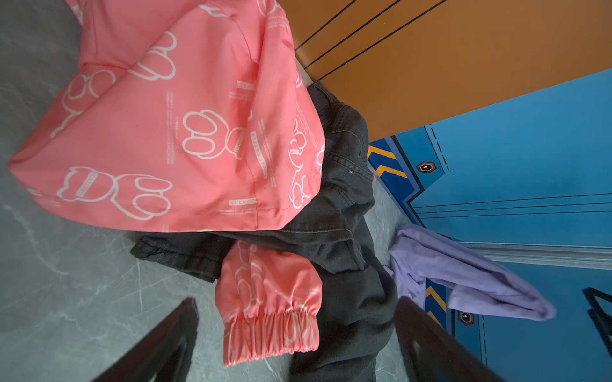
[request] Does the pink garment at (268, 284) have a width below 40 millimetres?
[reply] no
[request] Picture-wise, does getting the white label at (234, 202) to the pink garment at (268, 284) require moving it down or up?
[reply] down
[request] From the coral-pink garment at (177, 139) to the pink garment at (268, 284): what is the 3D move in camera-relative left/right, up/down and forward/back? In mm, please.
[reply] right: 71 millimetres, down: 115 millimetres, forward: 17 millimetres
